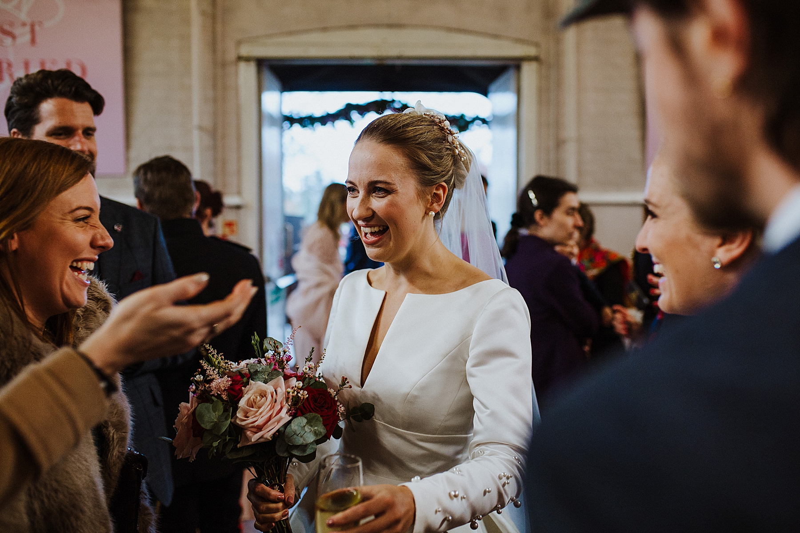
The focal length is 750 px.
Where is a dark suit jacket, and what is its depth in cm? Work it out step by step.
Pixel: (123, 280)
Edge pixels: (123, 204), (164, 503)
Size in pixels = √((164 - 123)² + (503 - 204)²) = 302 px
Real size ≈ 72.6 cm
Distance from the camera = focal length × real size / size in pixels = 750 × 72.6 / 302 = 180.3 cm
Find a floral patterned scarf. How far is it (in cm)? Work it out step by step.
Pixel: (601, 260)
Edge pixels: (578, 255), (630, 268)
Size in pixels = √((630 - 578)² + (268 - 255)²) = 54 px
Real size ≈ 20.1 cm
Distance from the camera = focal length × real size / size in pixels = 750 × 20.1 / 54 = 279.2 cm
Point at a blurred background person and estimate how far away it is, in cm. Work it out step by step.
Pixel: (130, 232)
Edge pixels: (53, 72), (168, 503)
Size in pixels = √((168 - 53)² + (503 - 72)²) = 446 px
Real size ≈ 109.7 cm
Distance from the camera = focal length × real size / size in pixels = 750 × 109.7 / 446 = 184.5 cm
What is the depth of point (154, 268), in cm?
185.6
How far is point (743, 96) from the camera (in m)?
0.866
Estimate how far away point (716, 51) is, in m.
0.869
